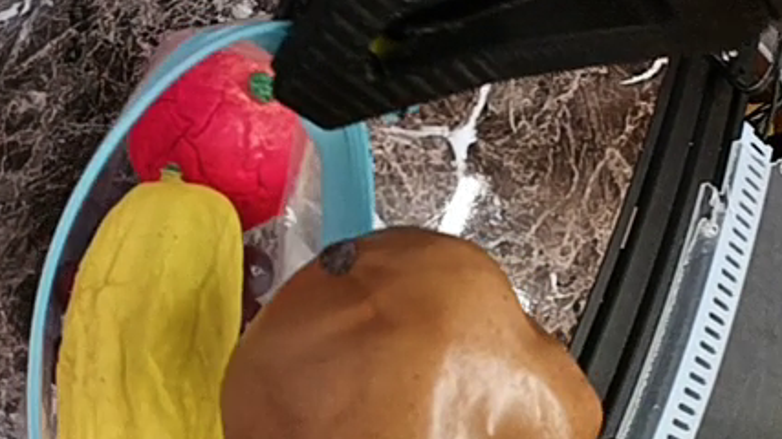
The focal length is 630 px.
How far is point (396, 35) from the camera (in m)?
0.105
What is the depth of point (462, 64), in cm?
10.1
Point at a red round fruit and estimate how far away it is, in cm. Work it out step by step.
Pixel: (218, 125)
Edges: (162, 95), (299, 161)
Apparent span = √((299 - 162)² + (161 - 95)²) = 152 px
Real span ≈ 4.7 cm
Distance = focal length × real span / apparent span = 630 × 4.7 / 152 = 19.5 cm
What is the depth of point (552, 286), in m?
0.336
